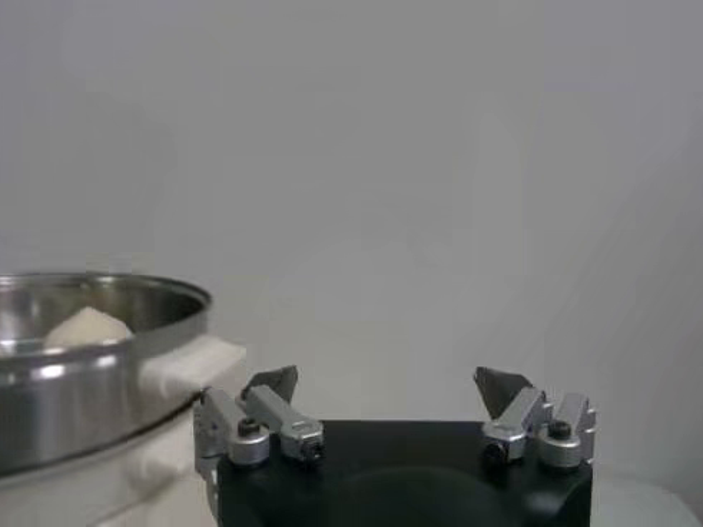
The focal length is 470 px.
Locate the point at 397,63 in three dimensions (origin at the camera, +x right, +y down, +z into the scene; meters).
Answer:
(0.056, -0.244, 0.571)

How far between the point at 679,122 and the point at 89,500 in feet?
2.110

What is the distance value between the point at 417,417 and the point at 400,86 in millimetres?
423

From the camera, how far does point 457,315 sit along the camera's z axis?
587 millimetres

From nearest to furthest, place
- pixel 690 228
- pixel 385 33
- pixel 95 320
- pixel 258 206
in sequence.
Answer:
pixel 95 320 → pixel 690 228 → pixel 385 33 → pixel 258 206

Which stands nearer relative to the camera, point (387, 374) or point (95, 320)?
point (95, 320)

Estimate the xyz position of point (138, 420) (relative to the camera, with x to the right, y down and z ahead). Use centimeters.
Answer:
(-14.8, 10.9, 32.8)

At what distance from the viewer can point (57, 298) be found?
1.680 ft

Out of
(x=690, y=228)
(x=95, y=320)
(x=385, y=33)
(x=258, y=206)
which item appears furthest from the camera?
(x=258, y=206)

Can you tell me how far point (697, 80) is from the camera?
19.23 inches

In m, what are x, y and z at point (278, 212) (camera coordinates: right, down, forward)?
(-0.098, -0.068, 0.635)

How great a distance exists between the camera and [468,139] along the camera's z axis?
0.557 meters

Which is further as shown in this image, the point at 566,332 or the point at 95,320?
the point at 566,332

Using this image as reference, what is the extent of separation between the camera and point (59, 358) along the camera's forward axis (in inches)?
11.16

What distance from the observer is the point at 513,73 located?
53.5 cm

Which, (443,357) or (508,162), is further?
(443,357)

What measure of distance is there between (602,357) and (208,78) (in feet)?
2.038

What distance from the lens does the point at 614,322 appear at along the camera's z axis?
0.540 m

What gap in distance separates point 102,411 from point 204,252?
0.385m

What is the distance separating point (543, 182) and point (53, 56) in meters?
0.716

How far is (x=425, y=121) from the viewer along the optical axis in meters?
0.569

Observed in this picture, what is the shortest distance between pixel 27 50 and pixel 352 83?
510mm

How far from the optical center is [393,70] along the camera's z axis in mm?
573
